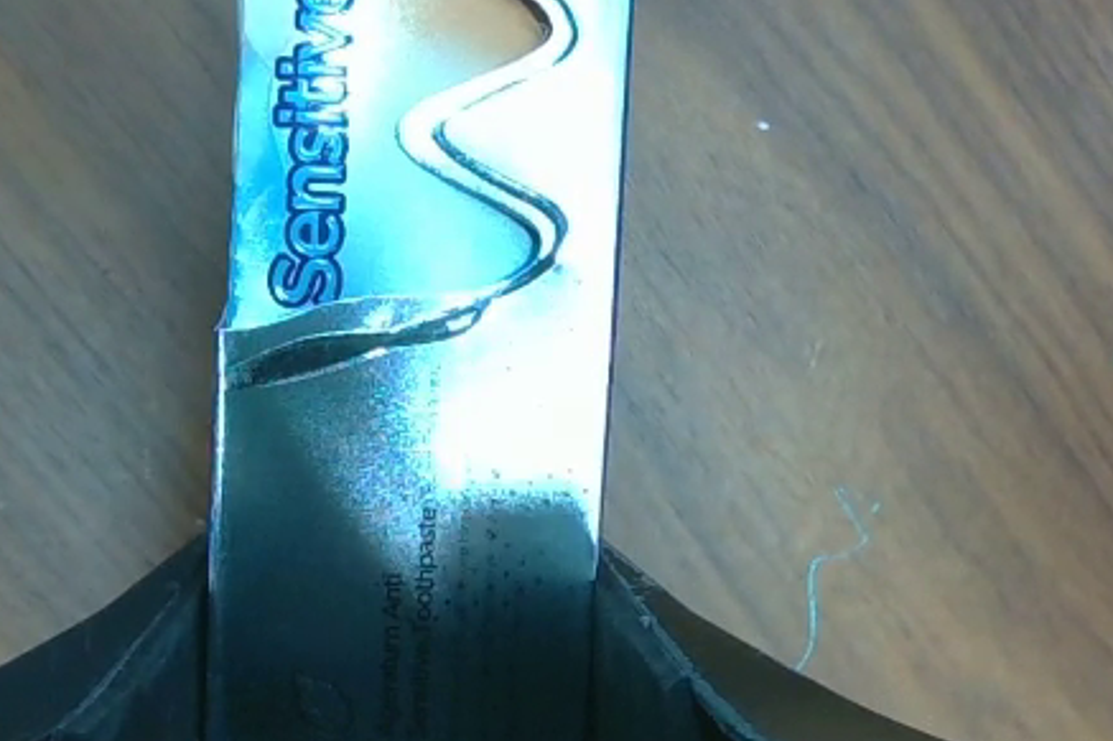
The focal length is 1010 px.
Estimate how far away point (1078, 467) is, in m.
0.19
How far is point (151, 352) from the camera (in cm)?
17.4
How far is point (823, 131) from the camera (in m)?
0.18
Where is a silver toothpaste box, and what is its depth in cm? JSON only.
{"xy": [431, 87], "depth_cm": 12.1}
